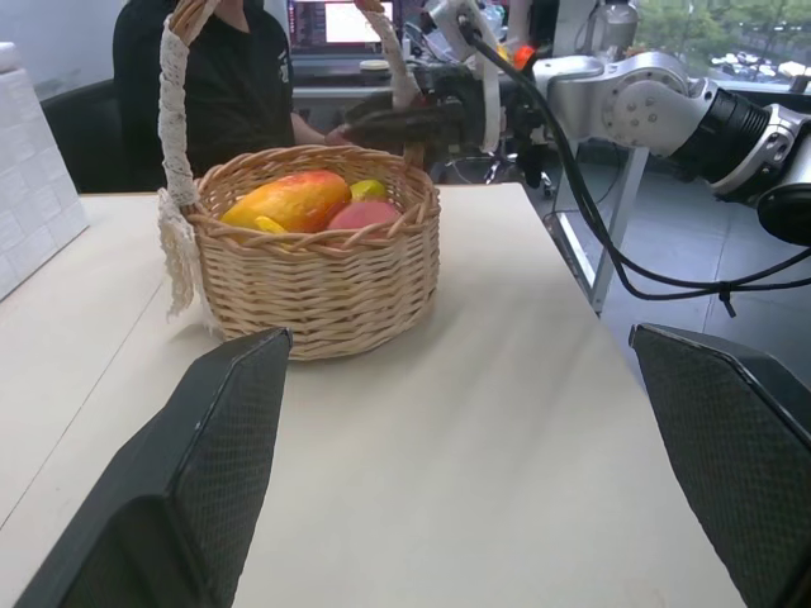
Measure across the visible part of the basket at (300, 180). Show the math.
Actual size ≈ 17.5 cm
Edges: (168, 178), (431, 182)
Size in pixels = √((431 − 168)² + (182 − 178)²) = 263 px
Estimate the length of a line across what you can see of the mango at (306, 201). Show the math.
Actual size ≈ 8.3 cm
Edges: (240, 201), (349, 201)
Size in pixels = 349 − 240 = 109 px
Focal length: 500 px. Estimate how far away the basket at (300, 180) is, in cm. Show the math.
Distance from the camera = focal length × actual size ÷ size in pixels = 500 × 17.5 ÷ 263 = 33.3 cm
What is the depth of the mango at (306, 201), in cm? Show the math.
Distance from the camera = focal length × actual size ÷ size in pixels = 500 × 8.3 ÷ 109 = 38.1 cm
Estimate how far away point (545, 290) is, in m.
0.437
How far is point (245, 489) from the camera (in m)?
0.073
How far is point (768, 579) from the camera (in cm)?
6.5
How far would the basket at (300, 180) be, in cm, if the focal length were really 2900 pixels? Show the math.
Distance from the camera = focal length × actual size ÷ size in pixels = 2900 × 17.5 ÷ 263 = 193.0 cm
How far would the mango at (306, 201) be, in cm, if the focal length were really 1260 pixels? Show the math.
Distance from the camera = focal length × actual size ÷ size in pixels = 1260 × 8.3 ÷ 109 = 95.9 cm
